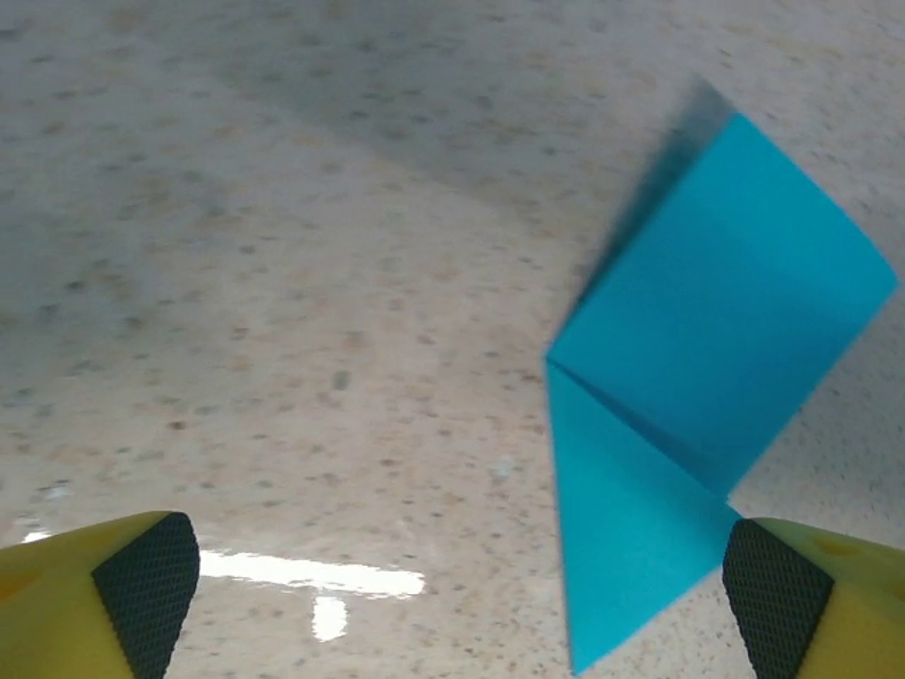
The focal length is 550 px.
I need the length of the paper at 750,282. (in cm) Estimated 15.9cm.
